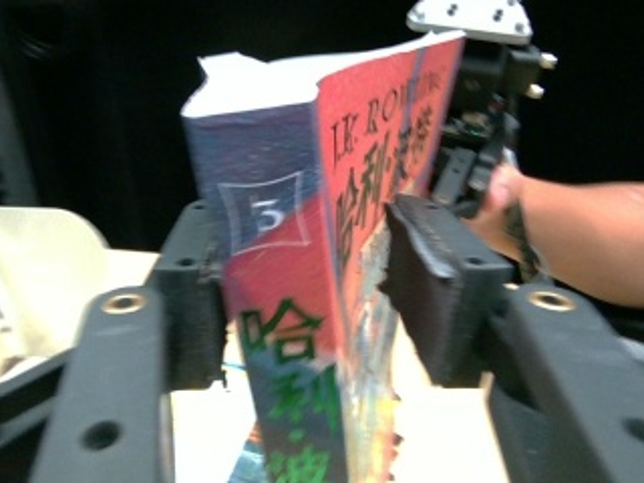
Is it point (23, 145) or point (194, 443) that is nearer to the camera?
point (194, 443)

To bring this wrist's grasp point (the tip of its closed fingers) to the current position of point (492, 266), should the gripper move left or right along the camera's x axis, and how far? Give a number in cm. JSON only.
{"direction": "right", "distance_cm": 3.0}

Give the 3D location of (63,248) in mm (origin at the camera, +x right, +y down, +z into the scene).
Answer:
(-223, 6, 355)

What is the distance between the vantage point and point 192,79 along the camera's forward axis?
3.777 ft

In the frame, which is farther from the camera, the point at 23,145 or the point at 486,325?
the point at 23,145

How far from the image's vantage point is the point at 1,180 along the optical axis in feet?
5.074

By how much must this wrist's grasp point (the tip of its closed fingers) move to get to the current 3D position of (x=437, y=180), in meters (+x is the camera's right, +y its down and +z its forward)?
(0.065, -0.042, 0.143)

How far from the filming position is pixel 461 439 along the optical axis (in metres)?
0.346

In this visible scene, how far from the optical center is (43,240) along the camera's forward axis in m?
0.354

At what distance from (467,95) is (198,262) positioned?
203 millimetres

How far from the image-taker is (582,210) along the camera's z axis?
0.381 metres

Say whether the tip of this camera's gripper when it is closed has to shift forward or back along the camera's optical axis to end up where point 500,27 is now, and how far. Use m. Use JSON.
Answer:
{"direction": "forward", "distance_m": 0.096}

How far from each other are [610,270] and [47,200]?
1.411 meters

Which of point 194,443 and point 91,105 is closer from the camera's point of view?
point 194,443

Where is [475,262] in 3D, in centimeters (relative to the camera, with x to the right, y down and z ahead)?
(2.8, 0.4, 8.2)

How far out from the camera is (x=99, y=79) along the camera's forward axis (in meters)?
1.218

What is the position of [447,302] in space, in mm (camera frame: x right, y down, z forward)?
(23, 11, 82)

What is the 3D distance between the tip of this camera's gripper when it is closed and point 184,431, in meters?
0.254

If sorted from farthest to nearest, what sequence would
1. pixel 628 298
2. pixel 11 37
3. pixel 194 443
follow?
pixel 11 37
pixel 628 298
pixel 194 443

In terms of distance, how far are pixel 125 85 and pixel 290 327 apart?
4.404ft

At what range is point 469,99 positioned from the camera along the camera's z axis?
23.7cm

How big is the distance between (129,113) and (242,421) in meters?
1.173

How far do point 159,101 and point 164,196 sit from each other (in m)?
0.286

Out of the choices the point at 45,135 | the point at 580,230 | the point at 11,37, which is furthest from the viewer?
the point at 45,135

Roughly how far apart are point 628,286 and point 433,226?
1.316 feet

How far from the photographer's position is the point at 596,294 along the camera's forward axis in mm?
422

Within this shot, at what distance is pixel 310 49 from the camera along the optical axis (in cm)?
104.6
